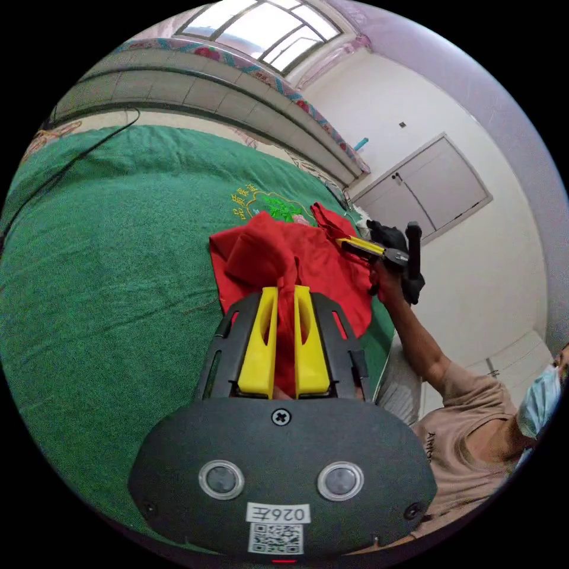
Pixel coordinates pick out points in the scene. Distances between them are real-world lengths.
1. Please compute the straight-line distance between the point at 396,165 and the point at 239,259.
282.0 cm
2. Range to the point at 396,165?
168.0 cm
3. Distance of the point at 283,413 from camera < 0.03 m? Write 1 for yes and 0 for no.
0
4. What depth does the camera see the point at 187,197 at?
20.5 cm
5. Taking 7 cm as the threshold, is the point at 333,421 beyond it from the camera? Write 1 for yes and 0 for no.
0
